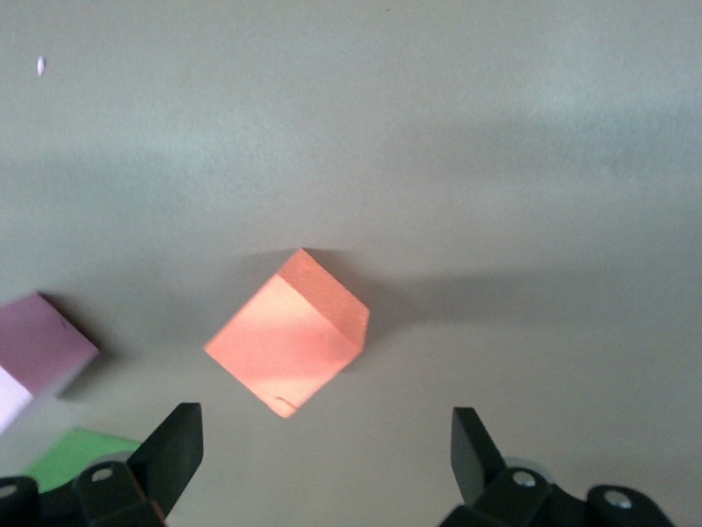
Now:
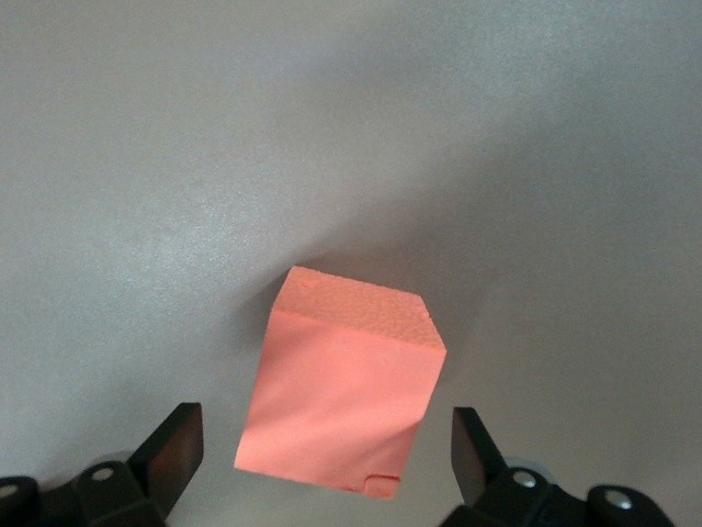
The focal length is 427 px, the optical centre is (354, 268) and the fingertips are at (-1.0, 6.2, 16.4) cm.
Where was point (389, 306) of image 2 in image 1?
[345, 307]
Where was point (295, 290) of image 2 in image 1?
[295, 267]
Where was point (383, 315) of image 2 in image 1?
[338, 310]
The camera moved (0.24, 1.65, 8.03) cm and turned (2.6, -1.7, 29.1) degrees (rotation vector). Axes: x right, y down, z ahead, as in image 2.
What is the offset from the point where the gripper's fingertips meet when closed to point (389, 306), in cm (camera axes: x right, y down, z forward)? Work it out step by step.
Match in image 1: (345, 307)
Lens distortion: small
With the camera's turn undone = (345, 307) rotated by (-2.6, 1.7, -29.1) degrees = (382, 322)
Parallax in y = 322 − 306 = 16 px
Pixels from centre = 322 − 268 = 54 px
Depth = (focal length × move down − pixels from centre × move ahead) / parallax = (427 × 1.65 − 54 × 8.03) / 16 = (704.55 − 433.62) / 16 = 270.93 / 16 = 16.9 cm
Right of the camera = (x − centre x) × depth / focal length = (389 − 354) × 16.9 / 427 = 1.4 cm
Down from the camera = (y − centre y) × depth / focal length = (306 − 268) × 16.9 / 427 = 1.5 cm
From the fingertips = (right, down, depth) − fingertips = (1.4, 1.5, 16.9) − (-1.0, 6.2, 16.4) = (2.4, -4.7, 0.5) cm
Between the fingers? no
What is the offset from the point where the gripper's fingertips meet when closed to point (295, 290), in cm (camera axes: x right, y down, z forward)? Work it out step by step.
Match in image 1: (295, 267)
Lens distortion: small
With the camera's turn undone = (295, 267) rotated by (-2.6, 1.7, -29.1) degrees = (319, 311)
Parallax in x = 319 − 295 = 24 px
Pixels from centre = 319 − 354 = -35 px
Depth = (focal length × move right − pixels from centre × move ahead) / parallax = (427 × 0.24 − (-35) × 8.03) / 24 = (102.48 − (-281.05)) / 24 = 383.53 / 24 = 16.0 cm
Right of the camera = (x − centre x) × depth / focal length = (295 − 354) × 16.0 / 427 = -2.2 cm
Down from the camera = (y − centre y) × depth / focal length = (290 − 268) × 16.0 / 427 = 0.8 cm
From the fingertips = (right, down, depth) − fingertips = (-2.2, 0.8, 16.0) − (-1.0, 6.2, 16.4) = (-1.2, -5.4, -0.4) cm
Between the fingers? no
